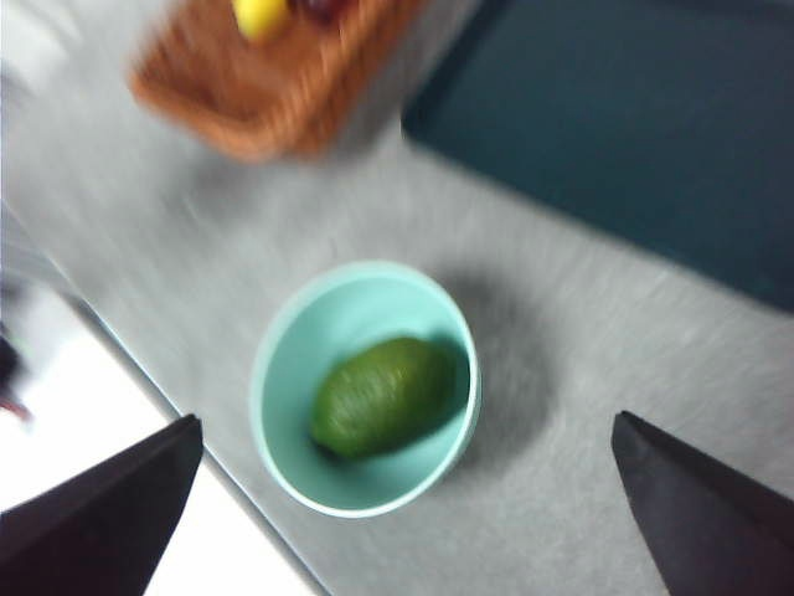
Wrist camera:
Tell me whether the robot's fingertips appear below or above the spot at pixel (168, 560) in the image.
The robot's fingertips appear above the spot at pixel (168, 560) in the image.

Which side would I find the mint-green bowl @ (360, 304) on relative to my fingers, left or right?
Left, that's it.

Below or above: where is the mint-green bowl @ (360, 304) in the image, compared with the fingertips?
The mint-green bowl @ (360, 304) appears above the fingertips in the image.

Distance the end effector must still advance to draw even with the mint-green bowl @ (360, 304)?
I'd say 7 in.

